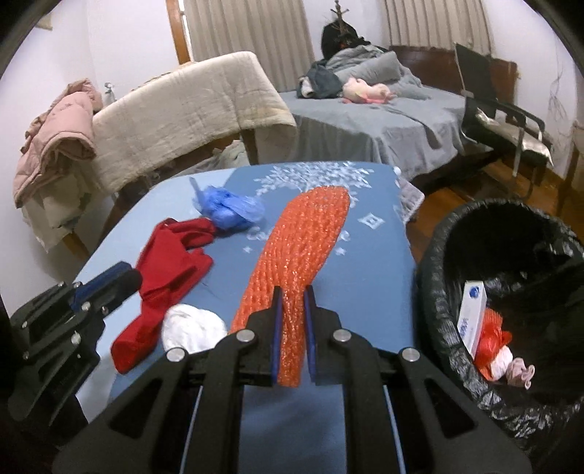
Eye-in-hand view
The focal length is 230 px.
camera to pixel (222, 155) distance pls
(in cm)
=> about 192.4 cm
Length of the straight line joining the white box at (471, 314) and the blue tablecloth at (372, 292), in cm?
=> about 16.4 cm
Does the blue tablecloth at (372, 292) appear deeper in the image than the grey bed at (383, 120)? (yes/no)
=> no
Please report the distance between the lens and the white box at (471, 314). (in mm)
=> about 213 mm
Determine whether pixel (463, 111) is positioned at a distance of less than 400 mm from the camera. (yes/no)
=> no
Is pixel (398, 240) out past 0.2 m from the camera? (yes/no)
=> yes
